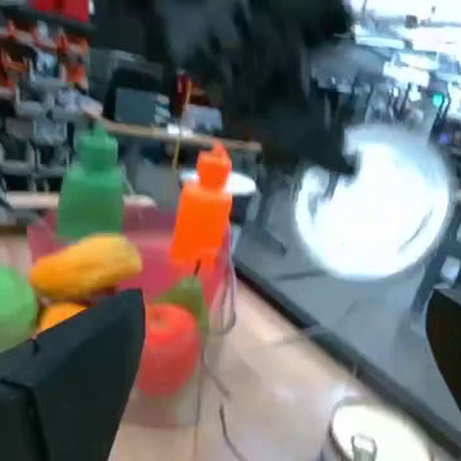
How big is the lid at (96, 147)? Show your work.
Actual size ≈ 5.4 cm
Endpoints: (86, 131), (109, 168)
Apparent size = √((109 - 86)² + (168 - 131)²) = 44 px
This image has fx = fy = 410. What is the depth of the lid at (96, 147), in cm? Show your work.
Depth = focal length × actual size / apparent size = 410 × 5.4 / 44 = 50.3 cm
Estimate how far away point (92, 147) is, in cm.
52.2
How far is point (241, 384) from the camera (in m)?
0.429
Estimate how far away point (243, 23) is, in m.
0.220
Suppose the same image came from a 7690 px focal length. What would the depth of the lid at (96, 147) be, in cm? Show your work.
Depth = focal length × actual size / apparent size = 7690 × 5.4 / 44 = 943.8 cm
